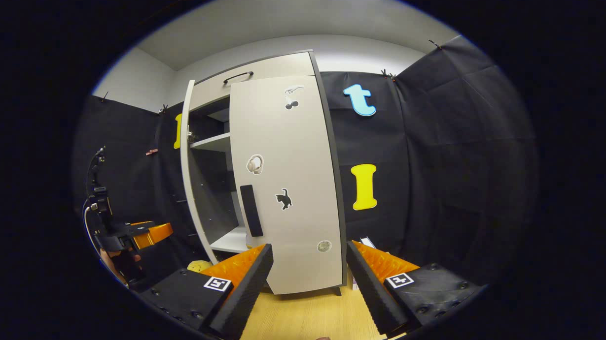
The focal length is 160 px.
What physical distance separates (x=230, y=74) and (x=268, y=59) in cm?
15.8

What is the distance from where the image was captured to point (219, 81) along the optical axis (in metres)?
0.45

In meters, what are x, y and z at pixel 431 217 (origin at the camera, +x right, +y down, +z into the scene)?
(0.839, 0.348, 0.736)

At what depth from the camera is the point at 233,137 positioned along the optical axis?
398 millimetres

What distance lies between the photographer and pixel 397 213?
0.99 meters

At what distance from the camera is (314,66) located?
0.43 metres

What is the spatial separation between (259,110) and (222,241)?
1.902ft

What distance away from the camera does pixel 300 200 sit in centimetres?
40.9

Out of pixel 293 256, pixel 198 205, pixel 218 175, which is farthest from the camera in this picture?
pixel 218 175

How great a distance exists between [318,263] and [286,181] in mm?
307

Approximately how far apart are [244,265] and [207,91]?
2.103ft

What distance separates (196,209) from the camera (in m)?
0.46

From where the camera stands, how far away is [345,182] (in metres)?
0.99

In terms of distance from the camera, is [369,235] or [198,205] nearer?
[198,205]

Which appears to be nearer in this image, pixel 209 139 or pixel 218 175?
pixel 209 139

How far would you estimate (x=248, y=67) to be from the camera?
451 millimetres

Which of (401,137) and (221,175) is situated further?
(401,137)

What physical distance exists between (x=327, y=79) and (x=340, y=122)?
42.8 centimetres

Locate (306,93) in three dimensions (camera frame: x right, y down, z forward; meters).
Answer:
(0.011, -0.258, 0.422)

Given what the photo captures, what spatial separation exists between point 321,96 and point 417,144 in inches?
34.18

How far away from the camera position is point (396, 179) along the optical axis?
0.99 metres

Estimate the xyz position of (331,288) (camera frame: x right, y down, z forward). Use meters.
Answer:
(0.122, 0.595, 0.506)

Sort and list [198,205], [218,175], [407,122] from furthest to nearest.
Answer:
[407,122], [218,175], [198,205]
